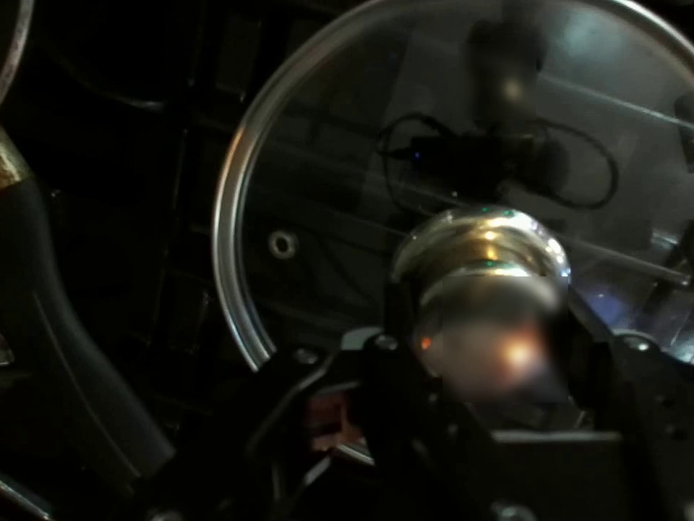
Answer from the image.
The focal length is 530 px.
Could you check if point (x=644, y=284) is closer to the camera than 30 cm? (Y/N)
Y.
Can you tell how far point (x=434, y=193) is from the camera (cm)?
20.1
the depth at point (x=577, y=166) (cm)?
18.6
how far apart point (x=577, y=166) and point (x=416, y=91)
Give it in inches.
2.5
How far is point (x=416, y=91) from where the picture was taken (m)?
0.185
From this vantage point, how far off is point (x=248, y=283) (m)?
0.227
